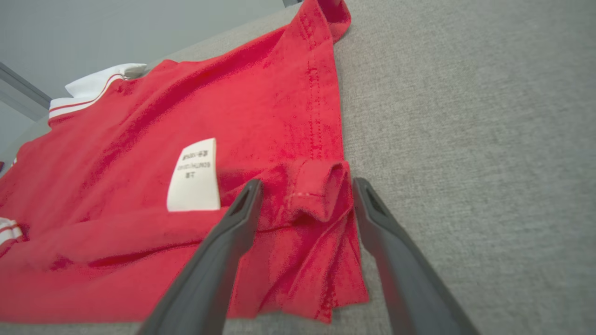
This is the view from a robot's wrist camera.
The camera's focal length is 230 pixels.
i need the depth for the spot at pixel column 295, row 271
[cm] Tell me briefly. -> Close to 9.3 centimeters.
Tell me the distance from the camera to the spot at pixel column 322, row 57. [cm] Tell me briefly. -> 14.4 centimeters from the camera.
Roughly how far is the spot at pixel column 466, row 250 from the spot at pixel column 420, row 84 in the actual scene? [cm] Tell me briefly. -> Just about 9.1 centimeters.
Please determine how far apart the spot at pixel column 322, row 57 and the spot at pixel column 295, row 271 are. [cm] Tell me briefly. -> Best guess: 12.3 centimeters.
What's the camera depth reading for the spot at pixel column 490, row 265? [cm] Answer in a sentence. -> I'd say 8.1 centimeters.
Is it more than 4 centimeters from the camera to the spot at pixel column 399, row 318? (yes/no) -> yes
What's the depth of the spot at pixel column 466, row 250 in this frame? [cm] Answer in a sentence. -> The spot at pixel column 466, row 250 sits about 8.6 centimeters away.
What's the range from the camera to the spot at pixel column 420, row 84? [cm] Answer in a sentence. -> Its depth is about 13.1 centimeters.
